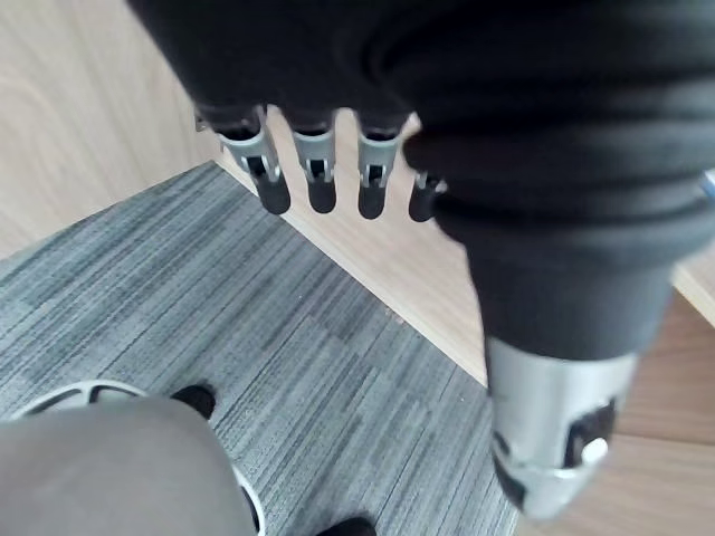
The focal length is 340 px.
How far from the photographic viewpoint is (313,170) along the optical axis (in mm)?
142

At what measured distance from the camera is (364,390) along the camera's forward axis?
24.53 inches

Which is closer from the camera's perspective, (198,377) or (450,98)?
(450,98)

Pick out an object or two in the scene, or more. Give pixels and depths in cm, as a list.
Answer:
- bottom board [369, 257]: 63.7 cm

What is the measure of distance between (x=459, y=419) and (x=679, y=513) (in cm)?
33.5

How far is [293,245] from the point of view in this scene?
0.642m

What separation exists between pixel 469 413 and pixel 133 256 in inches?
26.81

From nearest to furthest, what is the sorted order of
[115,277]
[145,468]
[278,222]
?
[145,468] → [115,277] → [278,222]

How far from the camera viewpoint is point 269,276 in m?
0.611

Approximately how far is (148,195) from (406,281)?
0.476 meters

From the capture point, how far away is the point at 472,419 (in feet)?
2.270

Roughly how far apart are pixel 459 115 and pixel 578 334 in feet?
0.124

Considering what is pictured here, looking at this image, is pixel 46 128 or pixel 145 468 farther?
pixel 46 128

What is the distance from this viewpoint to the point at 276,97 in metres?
0.065

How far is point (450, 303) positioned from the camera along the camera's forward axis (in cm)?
68.1

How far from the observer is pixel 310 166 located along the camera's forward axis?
139 mm

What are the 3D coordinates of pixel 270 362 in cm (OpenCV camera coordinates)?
(-16.3, 14.4, 57.5)

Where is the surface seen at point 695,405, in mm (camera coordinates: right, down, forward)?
(480, 187, 485)
